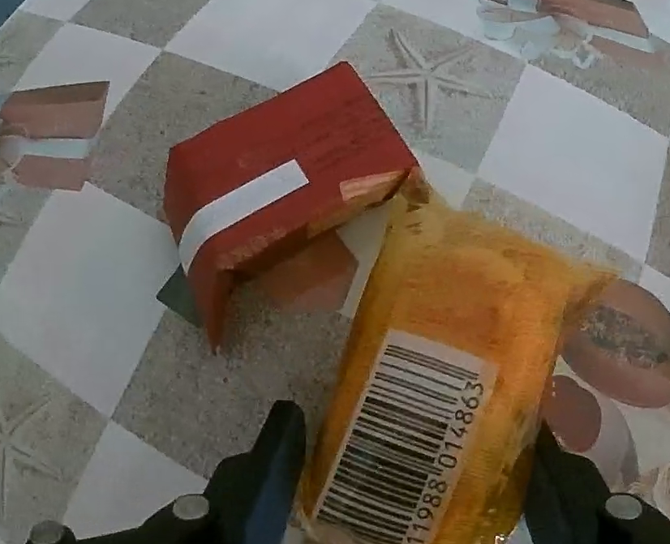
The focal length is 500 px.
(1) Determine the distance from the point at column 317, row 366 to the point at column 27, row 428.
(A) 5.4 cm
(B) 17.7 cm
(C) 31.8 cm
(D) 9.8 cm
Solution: (D)
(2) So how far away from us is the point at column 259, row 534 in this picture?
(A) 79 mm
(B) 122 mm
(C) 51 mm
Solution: (A)
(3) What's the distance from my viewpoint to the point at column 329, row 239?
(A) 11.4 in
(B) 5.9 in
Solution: (B)
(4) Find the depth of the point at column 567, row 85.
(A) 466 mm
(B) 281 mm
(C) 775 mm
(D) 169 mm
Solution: (D)
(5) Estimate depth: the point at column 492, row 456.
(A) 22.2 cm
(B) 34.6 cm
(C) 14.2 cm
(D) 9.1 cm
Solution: (D)
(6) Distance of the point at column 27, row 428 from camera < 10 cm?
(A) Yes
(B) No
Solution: (B)
